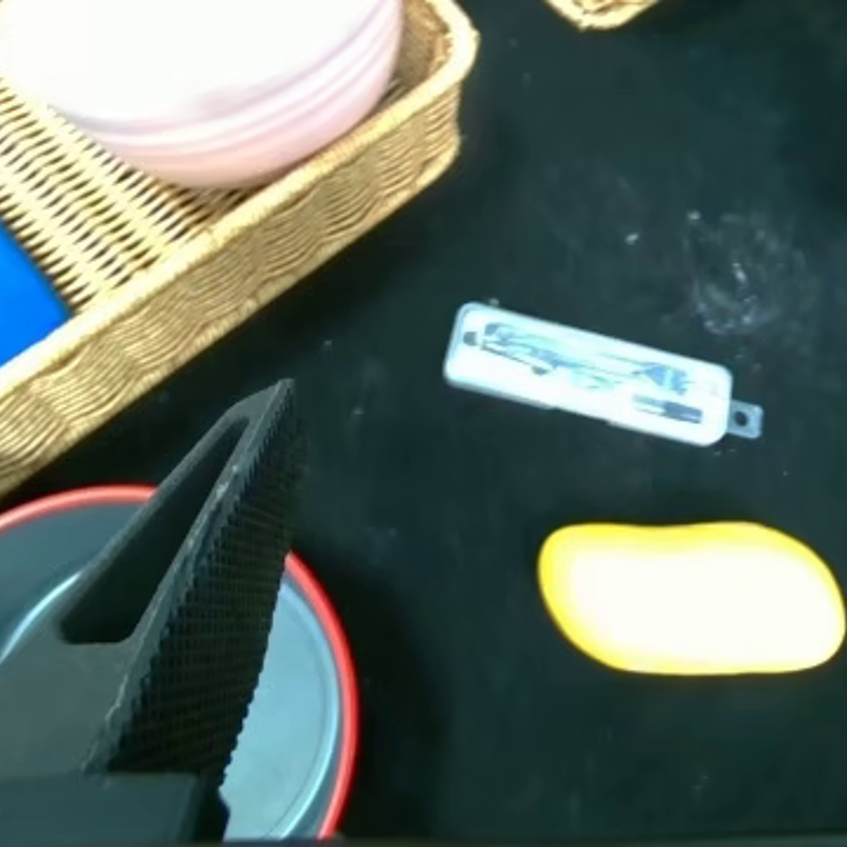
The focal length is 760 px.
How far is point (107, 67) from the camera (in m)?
0.25
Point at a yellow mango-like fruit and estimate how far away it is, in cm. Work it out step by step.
Location: (709, 598)
Edges: (544, 598), (841, 598)
Apparent size = 841 - 544 = 297 px
Actual size ≈ 11.4 cm
Distance from the camera = focal length × actual size / apparent size = 760 × 11.4 / 297 = 29.2 cm
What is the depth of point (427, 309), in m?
0.34
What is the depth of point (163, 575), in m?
0.08
